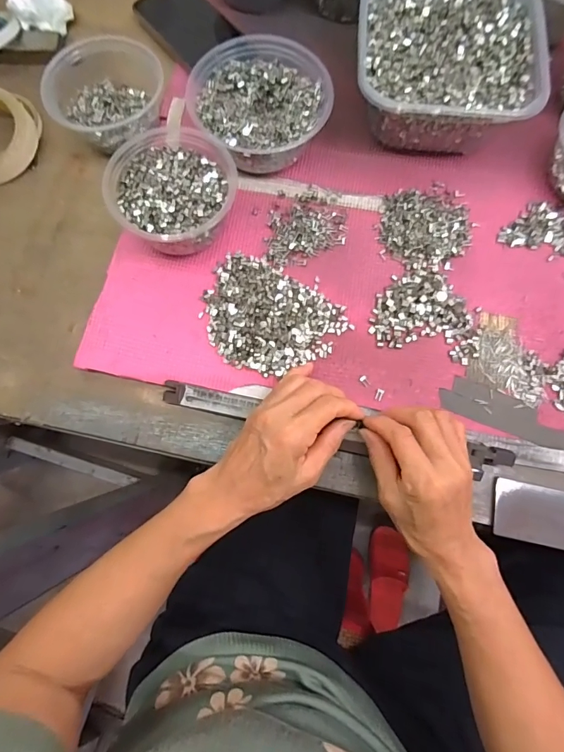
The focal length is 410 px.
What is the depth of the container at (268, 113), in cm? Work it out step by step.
Endpoints: (184, 100), (334, 100)
Physical size ≈ 15.3 cm
Size in the image = 334 − 184 = 150 px
Distance from the camera = focal length × physical size ÷ size in the image = 410 × 15.3 ÷ 150 = 41.8 cm
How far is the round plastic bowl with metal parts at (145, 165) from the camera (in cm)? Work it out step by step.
Endpoints: (101, 185), (238, 185)
Physical size ≈ 13.1 cm
Size in the image = 238 − 101 = 137 px
Distance from the camera = focal length × physical size ÷ size in the image = 410 × 13.1 ÷ 137 = 39.2 cm
